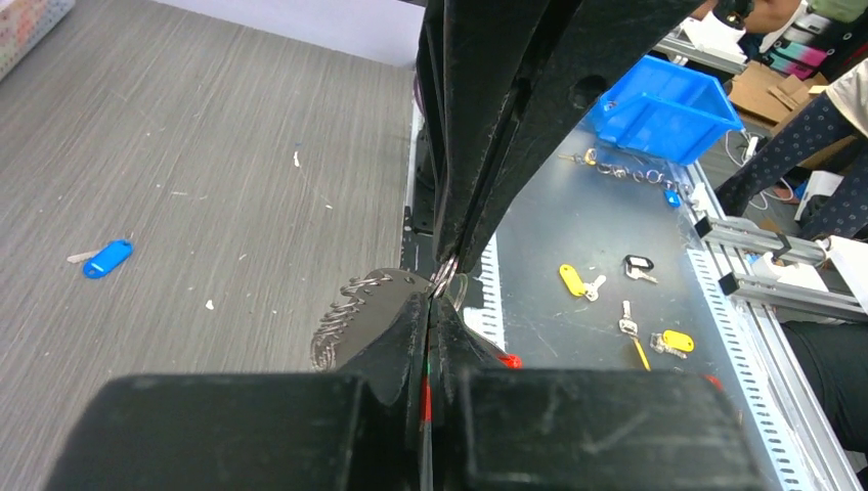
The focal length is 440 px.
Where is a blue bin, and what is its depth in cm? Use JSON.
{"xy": [665, 107], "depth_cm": 75.5}
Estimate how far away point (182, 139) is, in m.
0.557
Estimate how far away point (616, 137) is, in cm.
81.7
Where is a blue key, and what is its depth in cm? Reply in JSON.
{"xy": [107, 257], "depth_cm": 43.7}
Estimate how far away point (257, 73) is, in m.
0.671
